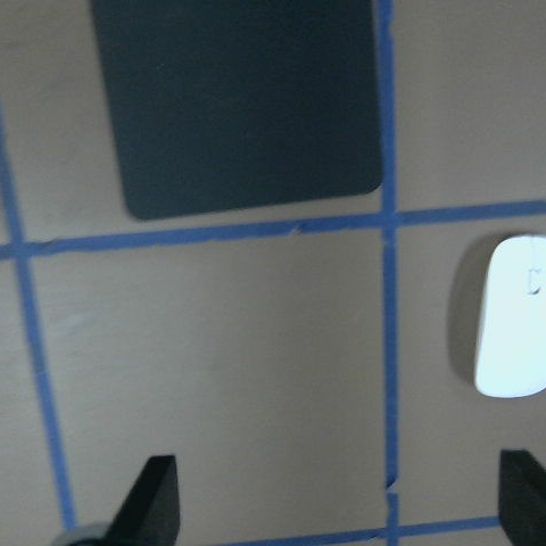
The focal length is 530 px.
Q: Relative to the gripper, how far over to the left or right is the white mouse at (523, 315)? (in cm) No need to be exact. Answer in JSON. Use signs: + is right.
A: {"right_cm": 14}
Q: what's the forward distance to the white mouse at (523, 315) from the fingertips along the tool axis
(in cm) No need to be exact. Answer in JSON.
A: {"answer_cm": 20}
